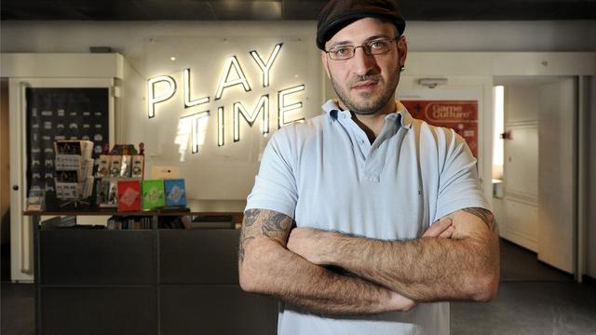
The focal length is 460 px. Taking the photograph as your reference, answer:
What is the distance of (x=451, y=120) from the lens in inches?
212

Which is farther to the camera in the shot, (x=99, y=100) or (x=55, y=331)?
(x=99, y=100)

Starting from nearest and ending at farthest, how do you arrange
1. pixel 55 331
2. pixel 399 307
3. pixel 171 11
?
pixel 399 307
pixel 55 331
pixel 171 11

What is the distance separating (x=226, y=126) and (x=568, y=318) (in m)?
3.96

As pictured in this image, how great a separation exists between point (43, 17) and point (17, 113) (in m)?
1.14

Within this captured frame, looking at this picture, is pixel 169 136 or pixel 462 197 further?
pixel 169 136

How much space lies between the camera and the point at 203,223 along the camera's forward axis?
3.40 m

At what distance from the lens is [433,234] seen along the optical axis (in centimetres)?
120

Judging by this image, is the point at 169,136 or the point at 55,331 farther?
the point at 169,136

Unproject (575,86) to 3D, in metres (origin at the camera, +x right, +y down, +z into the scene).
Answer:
(3.26, -0.96, 5.42)

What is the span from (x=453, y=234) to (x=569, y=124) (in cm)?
509

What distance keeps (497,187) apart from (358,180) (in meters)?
7.07

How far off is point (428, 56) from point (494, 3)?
0.85 metres

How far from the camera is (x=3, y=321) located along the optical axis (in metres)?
4.05

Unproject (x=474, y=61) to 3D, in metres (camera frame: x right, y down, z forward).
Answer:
(2.04, -1.22, 5.32)

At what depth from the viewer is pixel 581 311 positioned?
14.3 feet

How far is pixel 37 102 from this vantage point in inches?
206

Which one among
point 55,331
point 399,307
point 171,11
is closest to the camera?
point 399,307

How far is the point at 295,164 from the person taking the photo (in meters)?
1.28

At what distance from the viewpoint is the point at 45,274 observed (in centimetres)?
339

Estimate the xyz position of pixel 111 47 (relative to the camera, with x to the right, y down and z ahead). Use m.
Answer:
(-2.21, -1.42, 5.45)

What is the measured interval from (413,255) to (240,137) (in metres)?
4.38

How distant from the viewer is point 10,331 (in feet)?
12.5
